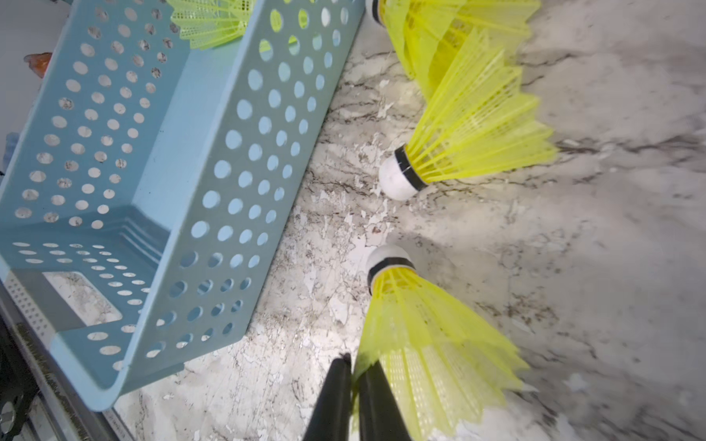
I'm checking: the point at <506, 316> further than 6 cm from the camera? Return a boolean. True
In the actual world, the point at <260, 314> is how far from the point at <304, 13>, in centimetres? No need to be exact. Around 18 cm
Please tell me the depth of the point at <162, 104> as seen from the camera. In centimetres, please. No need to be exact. Around 26 cm
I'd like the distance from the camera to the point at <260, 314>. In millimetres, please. Around 191 mm
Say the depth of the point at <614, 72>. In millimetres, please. Around 136 mm
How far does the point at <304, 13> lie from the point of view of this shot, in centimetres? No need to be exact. Around 14 cm
